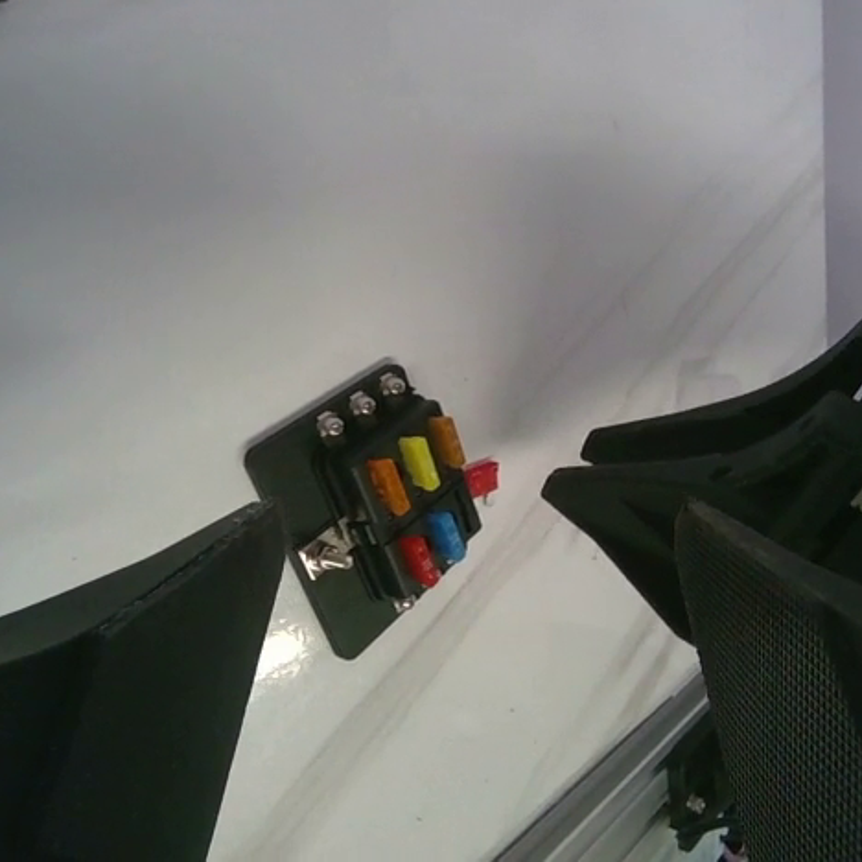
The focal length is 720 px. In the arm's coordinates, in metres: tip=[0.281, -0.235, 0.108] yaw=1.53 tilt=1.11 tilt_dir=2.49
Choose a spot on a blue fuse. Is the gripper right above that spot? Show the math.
Blue fuse: at (448, 540)
Spot straight below the gripper: (209, 471)
Gap right in the picture ~ 0.071 m
Gap up in the picture ~ -0.028 m
Picture right, in the arm's axes = (cos(yaw), sin(yaw)) = (cos(1.53), sin(1.53)) = (0.041, 0.999)
Picture up, in the arm's axes = (-sin(yaw), cos(yaw)) = (-0.999, 0.041)
Move = gap right * picture right + gap up * picture up = 0.071 * (0.041, 0.999) + (-0.028) * (-0.999, 0.041) = (0.031, 0.070) m
Target = tip + move = (0.281, -0.235) + (0.031, 0.070) = (0.312, -0.165) m
Distance to move = sqrt(0.031**2 + 0.070**2) = 0.077 m
Lined up (within 0.02 m)? 0.077 >= 0.02, so no
